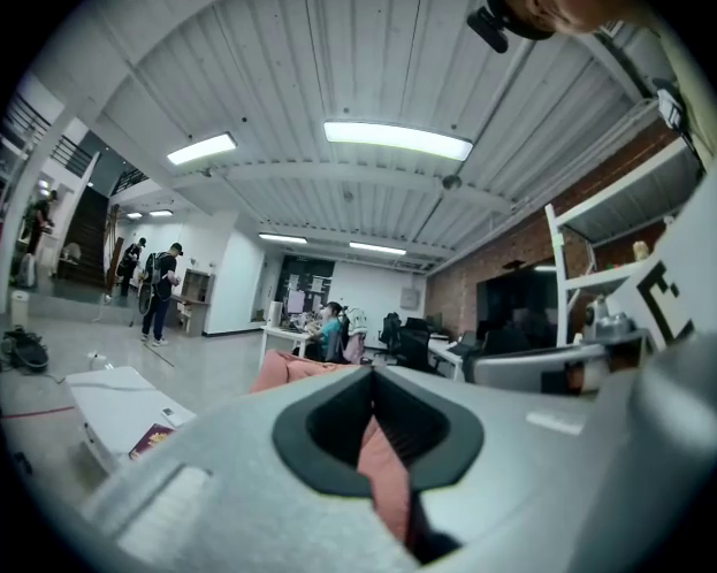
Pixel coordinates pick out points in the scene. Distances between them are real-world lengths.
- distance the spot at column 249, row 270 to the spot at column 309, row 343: 10.1 feet
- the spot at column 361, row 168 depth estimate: 6.2 feet
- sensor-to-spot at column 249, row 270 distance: 13.4 feet
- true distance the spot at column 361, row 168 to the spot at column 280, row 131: 3.5 feet
